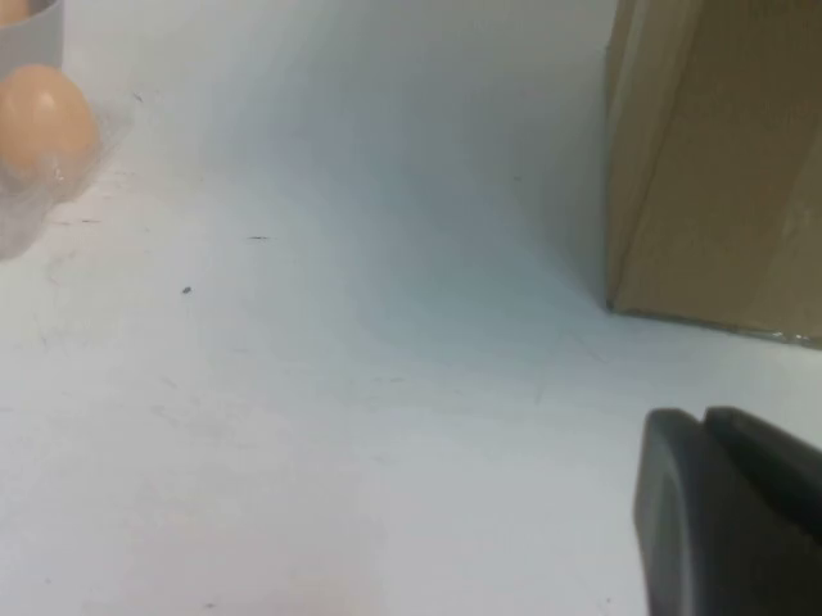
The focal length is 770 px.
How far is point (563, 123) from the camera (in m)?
0.45
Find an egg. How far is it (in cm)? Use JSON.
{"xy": [46, 118], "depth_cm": 34.8}
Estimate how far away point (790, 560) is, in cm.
7.3
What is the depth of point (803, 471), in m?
0.09
